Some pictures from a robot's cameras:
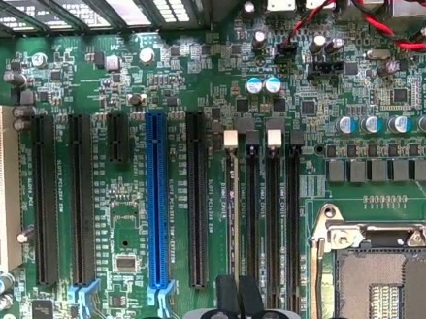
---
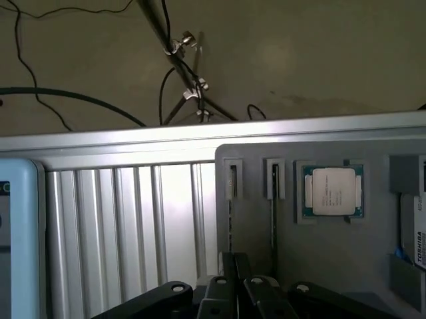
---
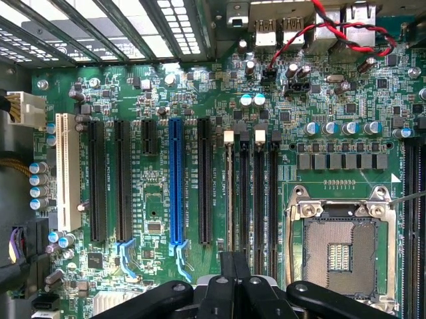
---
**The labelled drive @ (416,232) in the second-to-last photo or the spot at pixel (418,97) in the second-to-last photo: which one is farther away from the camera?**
spot at pixel (418,97) in the second-to-last photo

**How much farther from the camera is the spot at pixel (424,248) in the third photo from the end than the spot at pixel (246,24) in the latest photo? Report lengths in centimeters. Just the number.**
3.0

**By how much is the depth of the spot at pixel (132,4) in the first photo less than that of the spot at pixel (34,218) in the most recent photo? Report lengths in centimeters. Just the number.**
4.0

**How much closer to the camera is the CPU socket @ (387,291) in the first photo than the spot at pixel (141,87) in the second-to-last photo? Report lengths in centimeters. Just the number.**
92.5

